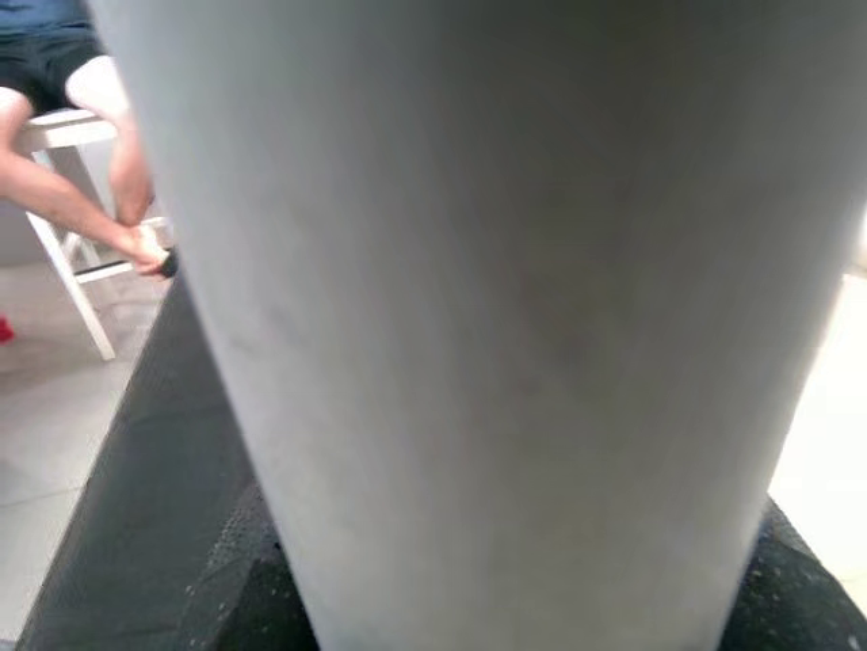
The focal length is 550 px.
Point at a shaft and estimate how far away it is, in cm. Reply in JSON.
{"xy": [501, 299], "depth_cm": 4.2}
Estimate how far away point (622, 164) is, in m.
0.04
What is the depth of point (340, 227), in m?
0.04
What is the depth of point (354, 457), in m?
0.05
